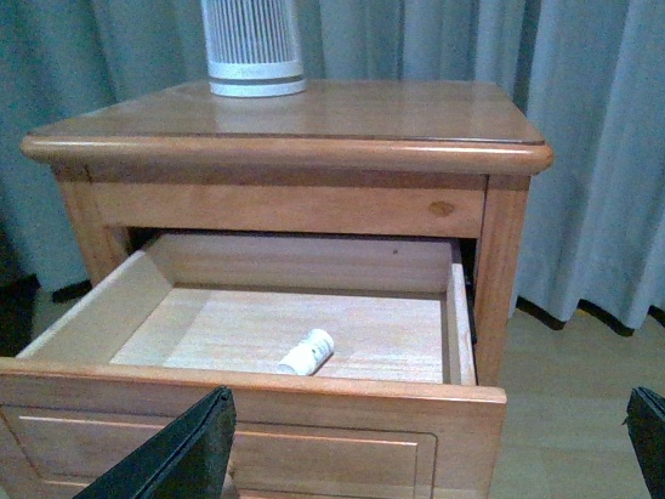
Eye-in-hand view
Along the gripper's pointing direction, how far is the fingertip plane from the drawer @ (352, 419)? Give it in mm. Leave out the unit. 148
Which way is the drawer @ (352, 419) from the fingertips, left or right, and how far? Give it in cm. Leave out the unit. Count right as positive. -3.1
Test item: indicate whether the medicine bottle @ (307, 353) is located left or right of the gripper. left
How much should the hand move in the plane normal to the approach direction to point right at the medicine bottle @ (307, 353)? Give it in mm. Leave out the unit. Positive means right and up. -85, -205
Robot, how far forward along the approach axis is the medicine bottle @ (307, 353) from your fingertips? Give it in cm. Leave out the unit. 29.1
